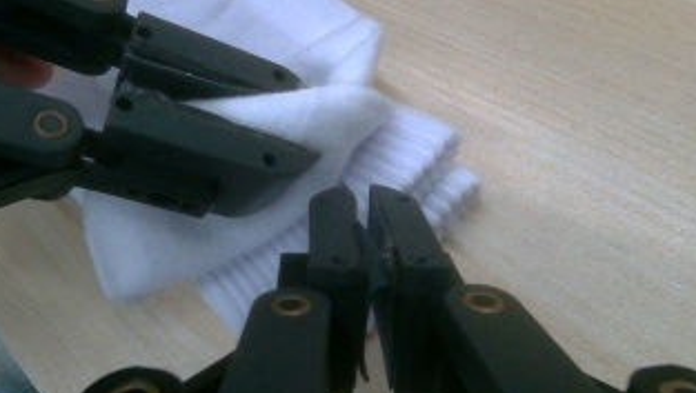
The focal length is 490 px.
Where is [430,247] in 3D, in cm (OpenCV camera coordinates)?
(1.2, 0.8, 7.3)

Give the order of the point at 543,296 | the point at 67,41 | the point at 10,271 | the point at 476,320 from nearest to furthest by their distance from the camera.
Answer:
1. the point at 476,320
2. the point at 67,41
3. the point at 543,296
4. the point at 10,271

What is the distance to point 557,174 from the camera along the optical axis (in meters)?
0.120

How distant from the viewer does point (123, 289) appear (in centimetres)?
10.9

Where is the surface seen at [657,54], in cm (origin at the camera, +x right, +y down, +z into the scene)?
(7.4, -3.4, 12.0)

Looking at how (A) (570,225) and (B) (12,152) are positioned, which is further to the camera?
(A) (570,225)

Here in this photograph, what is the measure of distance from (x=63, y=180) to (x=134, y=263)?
36 mm

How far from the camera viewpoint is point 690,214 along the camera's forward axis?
0.111 meters

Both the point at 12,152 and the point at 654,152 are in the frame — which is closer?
the point at 12,152

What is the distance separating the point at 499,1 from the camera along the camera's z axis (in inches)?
5.27

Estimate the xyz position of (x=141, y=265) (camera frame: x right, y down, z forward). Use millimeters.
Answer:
(-47, 16, 107)

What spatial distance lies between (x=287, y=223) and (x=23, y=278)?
0.119 metres

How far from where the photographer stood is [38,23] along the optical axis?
0.087 m

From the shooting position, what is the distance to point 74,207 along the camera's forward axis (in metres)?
0.159

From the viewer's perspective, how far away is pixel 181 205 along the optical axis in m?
0.094

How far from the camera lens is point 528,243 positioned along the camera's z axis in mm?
119

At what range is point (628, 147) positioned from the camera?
117 mm

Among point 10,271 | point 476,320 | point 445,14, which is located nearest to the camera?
point 476,320

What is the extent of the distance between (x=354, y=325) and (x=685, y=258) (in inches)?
3.22

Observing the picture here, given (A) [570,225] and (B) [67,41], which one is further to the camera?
(A) [570,225]

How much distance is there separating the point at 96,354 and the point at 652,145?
0.534 ft

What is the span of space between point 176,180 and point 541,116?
0.090 meters
